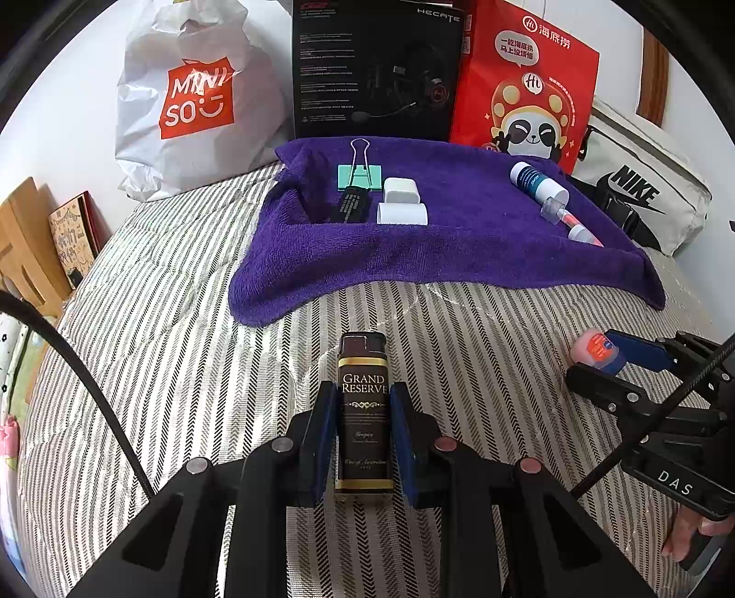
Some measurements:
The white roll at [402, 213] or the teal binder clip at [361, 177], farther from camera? the teal binder clip
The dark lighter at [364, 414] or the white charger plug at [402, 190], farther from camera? the white charger plug
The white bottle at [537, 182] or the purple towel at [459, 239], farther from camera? the white bottle
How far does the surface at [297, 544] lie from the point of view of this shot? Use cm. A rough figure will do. 8 cm
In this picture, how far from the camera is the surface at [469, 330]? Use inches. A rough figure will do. 6 in
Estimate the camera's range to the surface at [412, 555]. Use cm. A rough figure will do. 8 cm
